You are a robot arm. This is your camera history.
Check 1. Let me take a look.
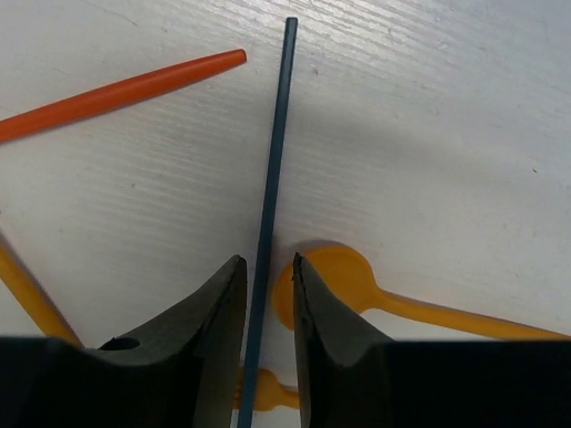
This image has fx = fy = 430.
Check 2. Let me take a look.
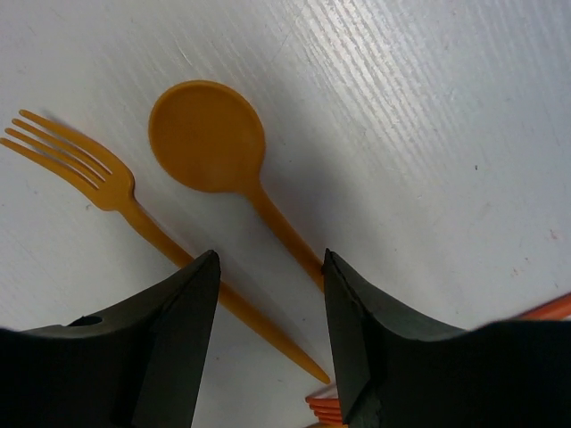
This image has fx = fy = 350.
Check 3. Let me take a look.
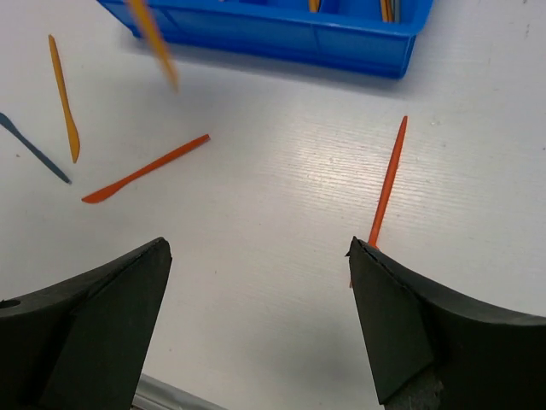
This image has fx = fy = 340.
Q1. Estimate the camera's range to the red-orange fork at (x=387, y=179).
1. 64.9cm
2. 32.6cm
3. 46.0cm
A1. 2

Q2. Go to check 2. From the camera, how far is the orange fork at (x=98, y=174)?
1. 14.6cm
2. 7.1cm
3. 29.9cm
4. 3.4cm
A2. 1

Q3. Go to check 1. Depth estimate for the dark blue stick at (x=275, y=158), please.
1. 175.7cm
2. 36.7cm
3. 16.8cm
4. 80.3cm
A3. 3

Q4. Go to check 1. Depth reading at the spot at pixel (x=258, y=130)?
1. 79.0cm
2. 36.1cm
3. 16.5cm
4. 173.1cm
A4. 3

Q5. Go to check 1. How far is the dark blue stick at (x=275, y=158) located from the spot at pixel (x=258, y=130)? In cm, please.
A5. 1.2cm

